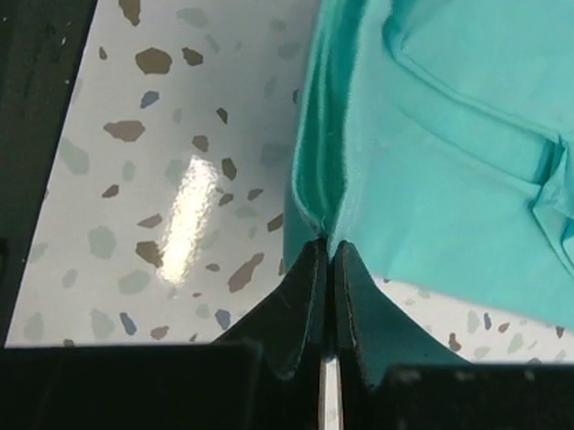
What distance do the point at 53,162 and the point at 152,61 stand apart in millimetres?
76

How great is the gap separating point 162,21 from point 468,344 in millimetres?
329

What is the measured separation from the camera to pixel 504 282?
16.76 inches

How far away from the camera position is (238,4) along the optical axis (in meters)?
0.305

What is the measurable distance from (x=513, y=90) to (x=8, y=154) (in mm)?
324

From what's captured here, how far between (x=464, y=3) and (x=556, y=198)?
175mm

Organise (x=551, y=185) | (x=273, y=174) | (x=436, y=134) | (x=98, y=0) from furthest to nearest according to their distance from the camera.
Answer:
(x=551, y=185) > (x=436, y=134) > (x=273, y=174) > (x=98, y=0)

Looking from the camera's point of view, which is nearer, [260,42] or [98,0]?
[98,0]

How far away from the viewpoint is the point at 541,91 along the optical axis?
385mm

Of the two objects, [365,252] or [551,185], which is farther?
[551,185]

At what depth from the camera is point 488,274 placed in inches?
16.48

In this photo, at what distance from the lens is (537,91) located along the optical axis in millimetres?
384

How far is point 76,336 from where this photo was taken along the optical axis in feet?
1.092

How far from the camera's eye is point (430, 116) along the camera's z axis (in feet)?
1.185

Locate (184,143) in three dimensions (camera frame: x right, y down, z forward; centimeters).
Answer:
(-5.8, -4.2, 31.9)

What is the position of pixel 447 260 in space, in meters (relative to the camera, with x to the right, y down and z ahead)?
(0.121, 0.034, 0.401)

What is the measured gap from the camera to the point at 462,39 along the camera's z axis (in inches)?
13.87

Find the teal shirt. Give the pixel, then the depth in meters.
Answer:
[491, 138], 0.383 meters
